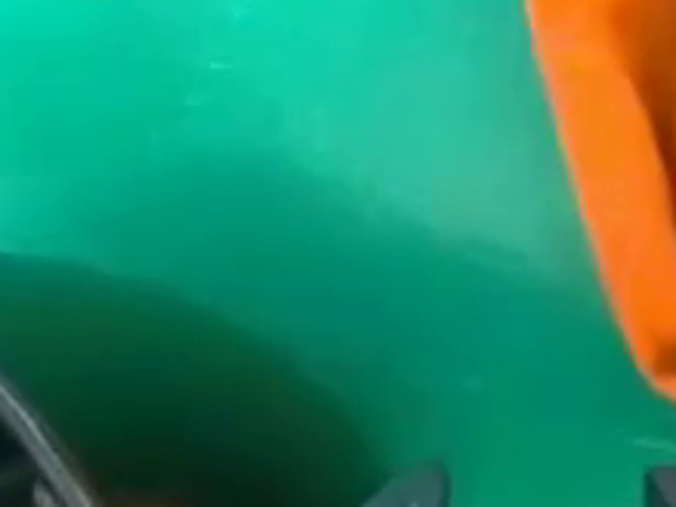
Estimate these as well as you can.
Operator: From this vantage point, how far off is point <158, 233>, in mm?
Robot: 190 millimetres.
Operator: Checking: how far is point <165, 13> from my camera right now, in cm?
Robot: 18.9 centimetres.
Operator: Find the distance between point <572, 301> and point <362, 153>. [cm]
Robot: 4.3 centimetres.
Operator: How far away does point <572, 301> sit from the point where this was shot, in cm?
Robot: 15.3 centimetres.
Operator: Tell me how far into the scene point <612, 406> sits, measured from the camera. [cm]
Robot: 15.1 centimetres.
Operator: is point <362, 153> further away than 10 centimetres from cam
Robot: Yes.
